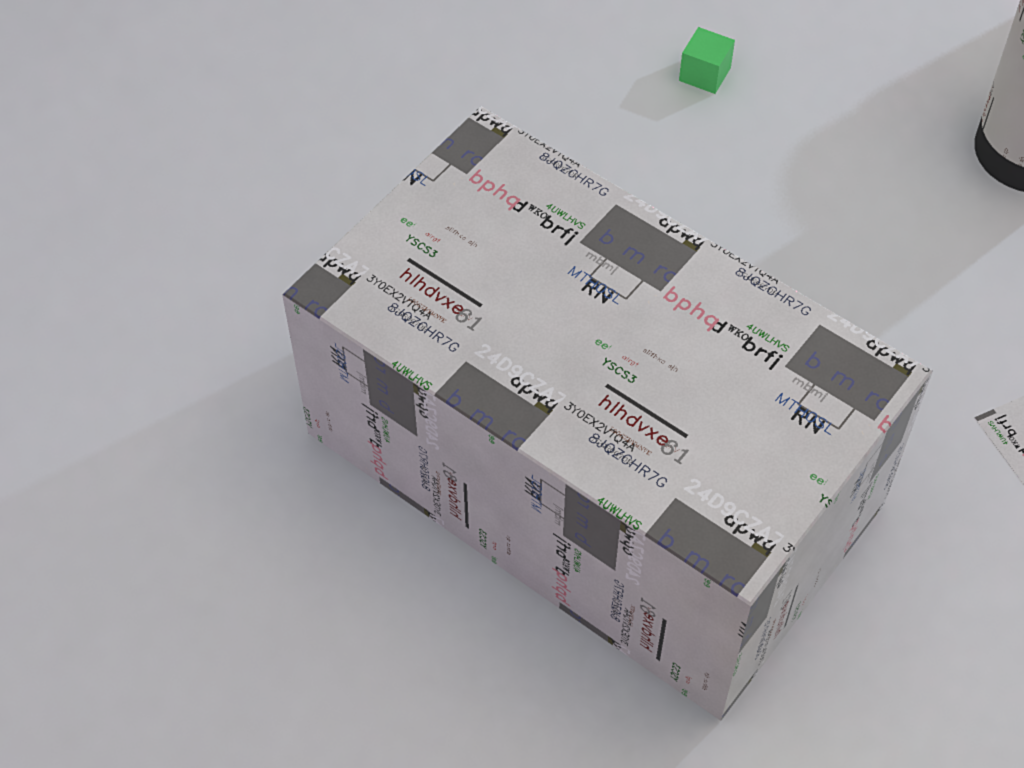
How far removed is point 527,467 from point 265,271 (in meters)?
0.200

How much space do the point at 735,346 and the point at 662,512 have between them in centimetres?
7.0

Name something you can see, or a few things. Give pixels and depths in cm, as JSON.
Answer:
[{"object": "box", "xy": [602, 402], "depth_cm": 57.2}]

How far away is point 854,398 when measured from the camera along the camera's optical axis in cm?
57.3

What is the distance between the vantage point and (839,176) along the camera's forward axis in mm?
746

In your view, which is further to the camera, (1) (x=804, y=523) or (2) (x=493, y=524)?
(2) (x=493, y=524)

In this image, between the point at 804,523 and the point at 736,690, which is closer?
the point at 804,523

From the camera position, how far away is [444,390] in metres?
0.575

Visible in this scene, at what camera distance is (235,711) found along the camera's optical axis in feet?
2.007

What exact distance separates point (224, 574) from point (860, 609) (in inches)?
9.23

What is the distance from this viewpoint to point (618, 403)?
57.2 centimetres

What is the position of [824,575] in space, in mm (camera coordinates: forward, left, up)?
(627, -113, -69)

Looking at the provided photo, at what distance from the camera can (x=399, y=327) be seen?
589mm

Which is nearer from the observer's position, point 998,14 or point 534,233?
point 534,233

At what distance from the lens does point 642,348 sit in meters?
0.584

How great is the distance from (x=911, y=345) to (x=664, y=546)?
7.97 inches

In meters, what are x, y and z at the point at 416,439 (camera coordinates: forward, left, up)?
(0.610, 0.034, -0.020)

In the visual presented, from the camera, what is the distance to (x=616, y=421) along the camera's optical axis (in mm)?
568
